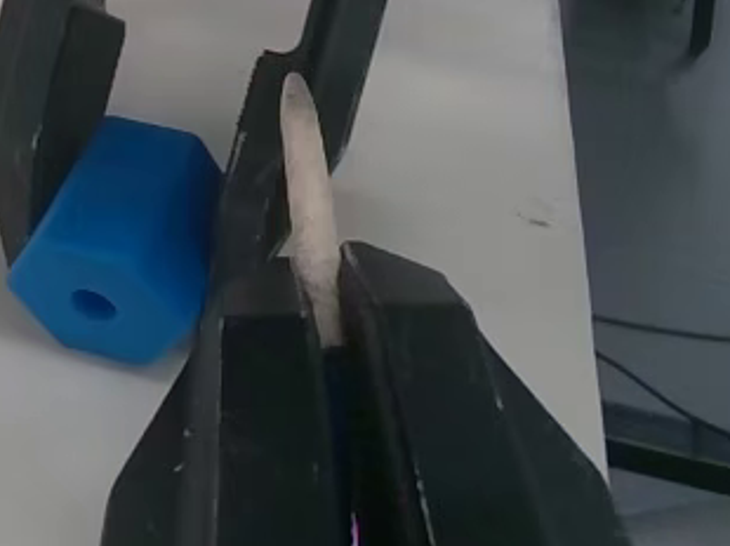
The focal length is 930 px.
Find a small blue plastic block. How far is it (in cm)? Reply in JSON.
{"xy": [109, 269], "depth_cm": 15.2}
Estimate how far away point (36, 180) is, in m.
0.154
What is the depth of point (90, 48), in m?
0.159
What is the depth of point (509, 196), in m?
0.213
